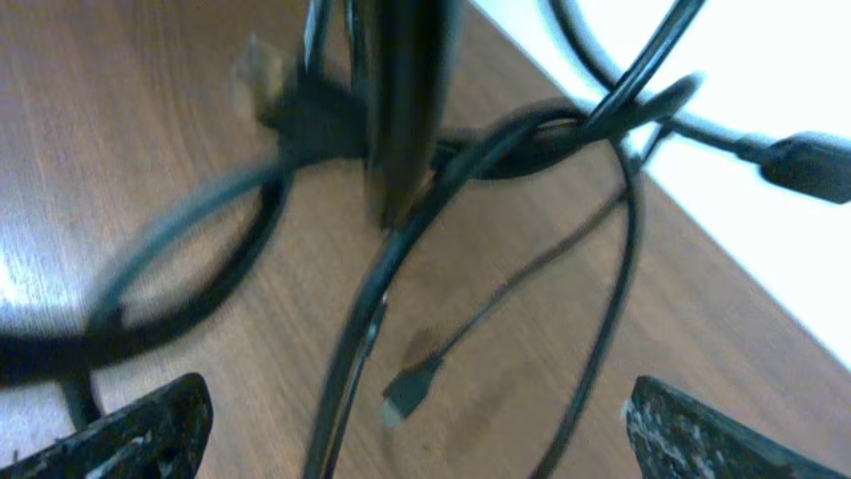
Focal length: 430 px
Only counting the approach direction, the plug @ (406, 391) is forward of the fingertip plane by 16 cm.
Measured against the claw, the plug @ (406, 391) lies left.
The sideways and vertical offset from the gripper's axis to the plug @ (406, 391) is 1 cm left and 15 cm down.
